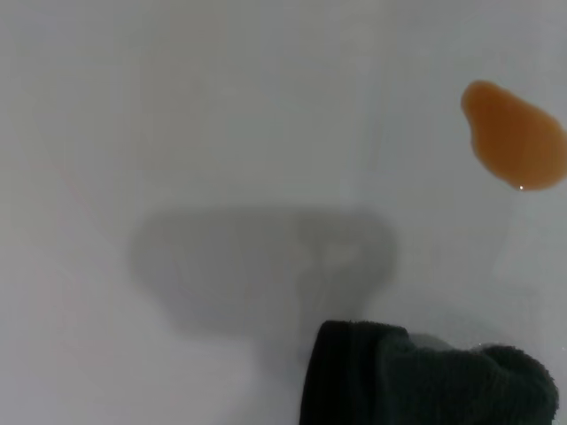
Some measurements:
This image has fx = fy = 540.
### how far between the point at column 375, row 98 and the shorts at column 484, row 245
Can't see any shorts

### How far are the point at column 410, row 278 and the stain at column 513, row 136 from each other?
~7.0 cm

